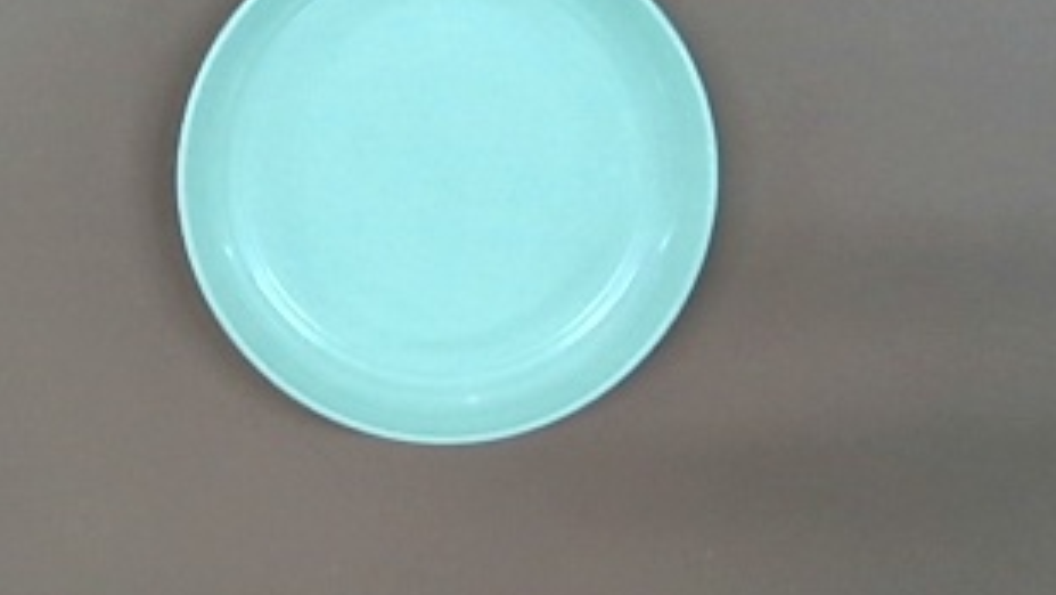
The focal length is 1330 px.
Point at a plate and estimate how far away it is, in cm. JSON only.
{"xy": [442, 179], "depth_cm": 50.7}
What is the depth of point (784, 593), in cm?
55.2
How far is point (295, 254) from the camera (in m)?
0.512
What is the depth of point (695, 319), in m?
0.523
